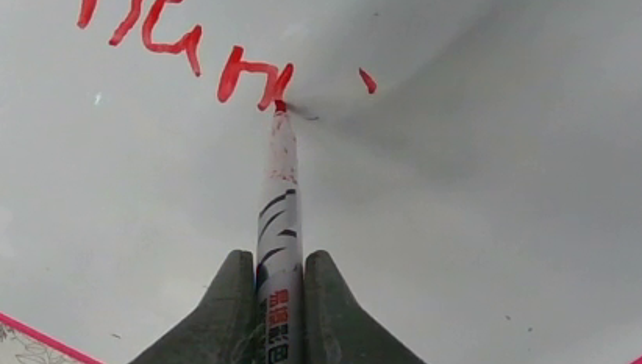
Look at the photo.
Query: What depth would a depth sensor at the camera report for point x=260, y=110 in mm?
Result: 197
Query: distance from camera to point x=196, y=46 in mm?
Result: 188
Query: Looking at this photo, is point x=306, y=303 or point x=599, y=189 farther from where the picture was taken?
Result: point x=599, y=189
Query: How far from point x=260, y=110 is point x=542, y=238 in mm?
Result: 90
Query: Depth to point x=397, y=60, please. (Unit: mm)
Result: 175
Query: In the actual world, point x=306, y=303 is how far from point x=86, y=86 in mm?
Result: 132
